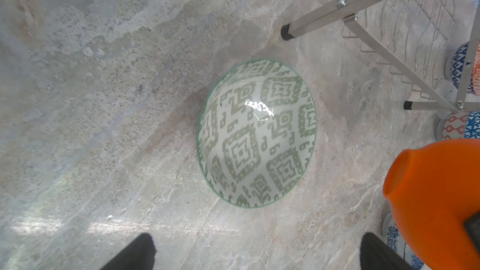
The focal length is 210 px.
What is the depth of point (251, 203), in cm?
18.4
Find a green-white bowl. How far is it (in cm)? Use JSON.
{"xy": [256, 132], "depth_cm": 23.4}
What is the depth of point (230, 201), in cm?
17.0
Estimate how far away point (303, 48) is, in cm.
26.5
